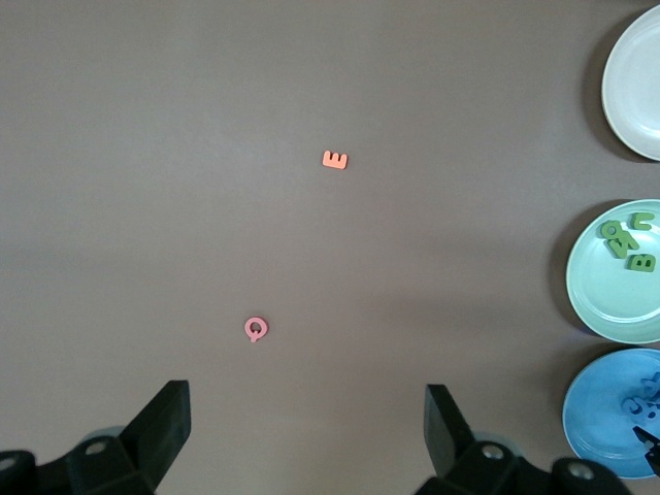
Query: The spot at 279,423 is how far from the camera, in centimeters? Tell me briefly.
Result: The distance from the camera to the spot at 279,423 is 61.7 centimeters.
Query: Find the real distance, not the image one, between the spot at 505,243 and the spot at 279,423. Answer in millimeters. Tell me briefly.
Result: The straight-line distance between the spot at 505,243 and the spot at 279,423 is 431 millimeters.
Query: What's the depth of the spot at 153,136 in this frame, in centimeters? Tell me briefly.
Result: The spot at 153,136 has a depth from the camera of 56.6 centimeters.
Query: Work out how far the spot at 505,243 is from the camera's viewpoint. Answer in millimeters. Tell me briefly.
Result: From the lens, the spot at 505,243 is about 561 millimeters away.
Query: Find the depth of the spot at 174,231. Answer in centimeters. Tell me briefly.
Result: The z-distance from the camera to the spot at 174,231 is 58.5 centimeters.
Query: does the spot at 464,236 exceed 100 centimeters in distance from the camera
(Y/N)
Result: N
